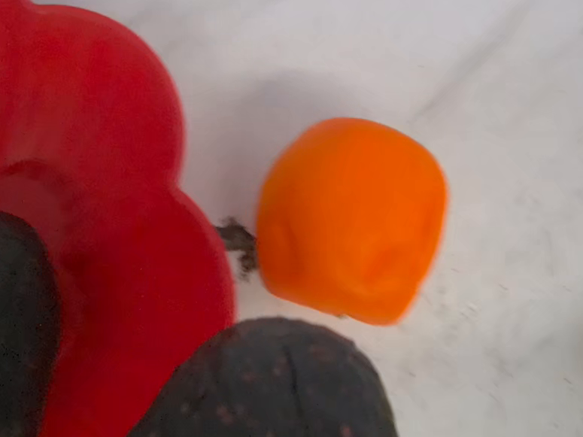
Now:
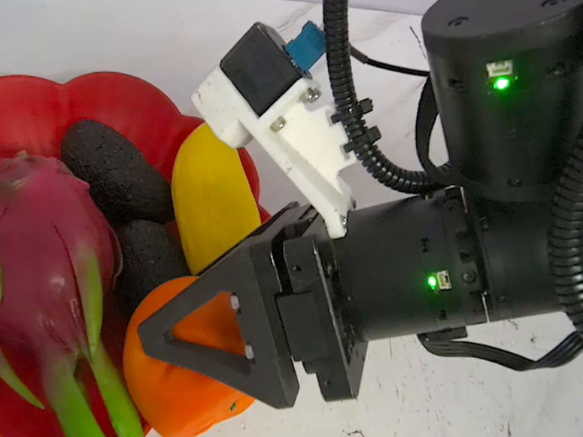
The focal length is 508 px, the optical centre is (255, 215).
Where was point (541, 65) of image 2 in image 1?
moved
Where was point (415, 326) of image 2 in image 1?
moved
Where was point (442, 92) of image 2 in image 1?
moved
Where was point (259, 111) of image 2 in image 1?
moved
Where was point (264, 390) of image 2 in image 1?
moved
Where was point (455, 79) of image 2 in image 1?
moved
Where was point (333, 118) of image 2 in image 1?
moved
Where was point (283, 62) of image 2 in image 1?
moved
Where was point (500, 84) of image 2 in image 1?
out of view
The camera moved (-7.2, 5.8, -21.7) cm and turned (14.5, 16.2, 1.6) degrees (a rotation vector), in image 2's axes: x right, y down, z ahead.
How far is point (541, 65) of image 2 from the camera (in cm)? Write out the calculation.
Match in image 1: it moved, so can't triangulate
Depth by eye ≈ 15.1 cm
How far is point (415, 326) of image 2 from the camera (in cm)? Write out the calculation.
Match in image 1: it moved, so can't triangulate
Depth by eye ≈ 21.1 cm
